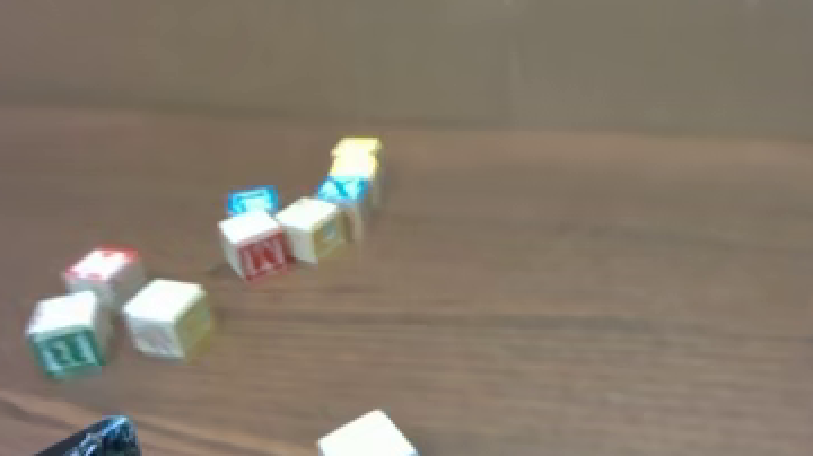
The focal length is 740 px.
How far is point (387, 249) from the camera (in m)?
0.482
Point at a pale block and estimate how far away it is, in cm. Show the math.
Position in the image: (71, 326)
Opposite edges: (61, 297), (79, 372)
Span in pixels = sqrt((79 - 61)^2 + (372 - 297)^2) = 77 px
True span ≈ 4.1 cm
Depth = focal length * true span / span in pixels = 740 * 4.1 / 77 = 39.4 cm
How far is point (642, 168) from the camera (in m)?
0.564
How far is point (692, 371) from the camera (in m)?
0.365
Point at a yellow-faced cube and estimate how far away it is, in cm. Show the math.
Position in the image: (310, 220)
Opposite edges: (303, 200), (326, 257)
Span in pixels = sqrt((326 - 303)^2 + (257 - 200)^2) = 61 px
True span ≈ 4.0 cm
Depth = focal length * true span / span in pixels = 740 * 4.0 / 61 = 48.5 cm
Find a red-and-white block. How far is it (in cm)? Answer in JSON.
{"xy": [105, 274], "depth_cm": 42.0}
